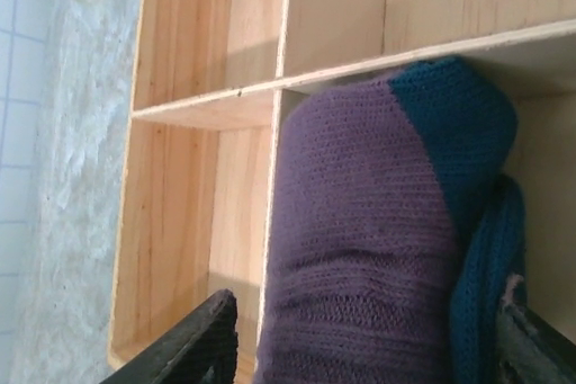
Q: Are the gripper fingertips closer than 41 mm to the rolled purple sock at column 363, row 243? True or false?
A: true
